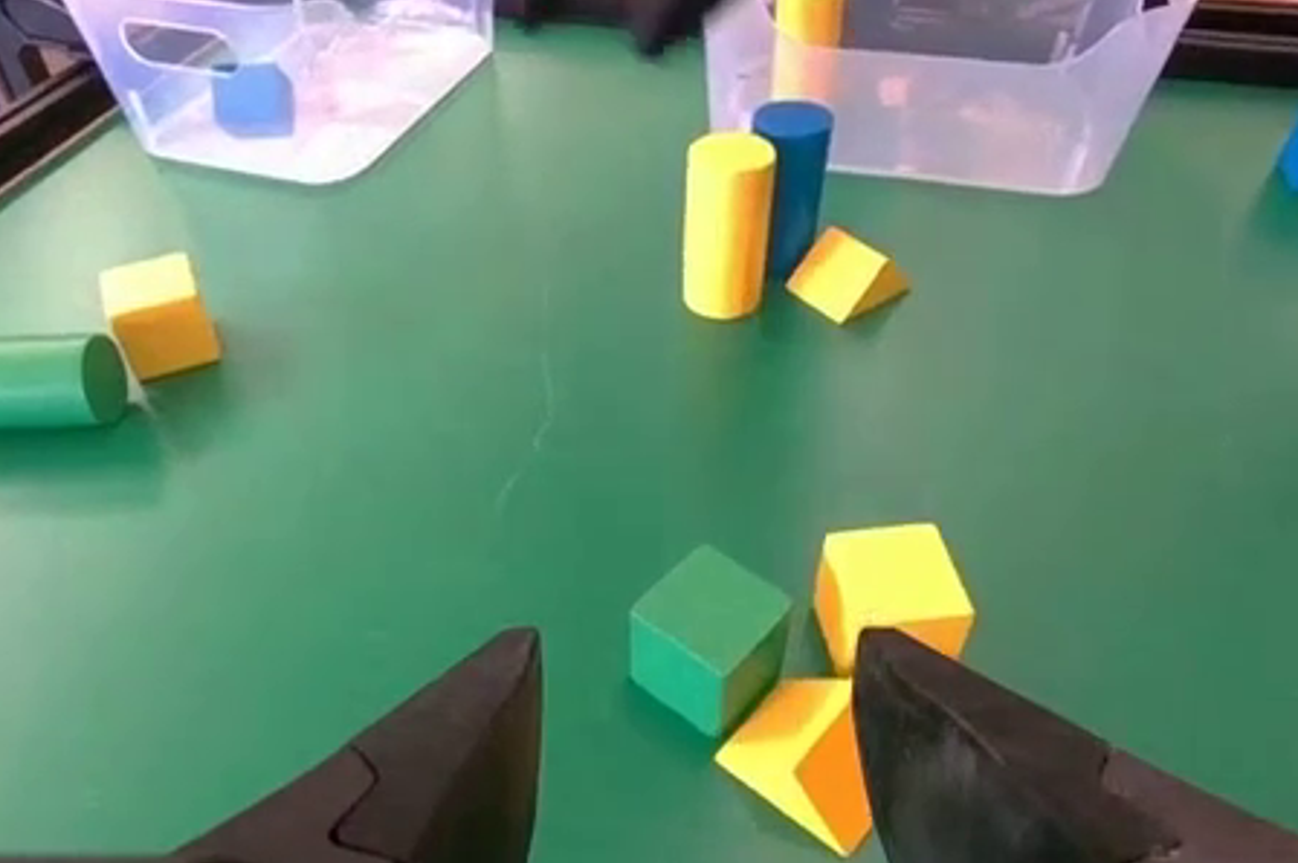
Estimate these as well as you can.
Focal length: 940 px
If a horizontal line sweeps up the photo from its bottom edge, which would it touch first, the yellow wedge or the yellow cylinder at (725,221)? the yellow wedge
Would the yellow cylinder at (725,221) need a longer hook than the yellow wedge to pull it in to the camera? yes
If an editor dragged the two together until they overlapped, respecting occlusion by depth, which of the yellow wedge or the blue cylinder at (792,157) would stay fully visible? the yellow wedge
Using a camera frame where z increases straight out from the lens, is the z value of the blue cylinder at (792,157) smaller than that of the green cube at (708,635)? no
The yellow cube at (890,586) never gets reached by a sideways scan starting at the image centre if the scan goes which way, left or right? left
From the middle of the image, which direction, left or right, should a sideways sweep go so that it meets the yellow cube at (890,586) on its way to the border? right
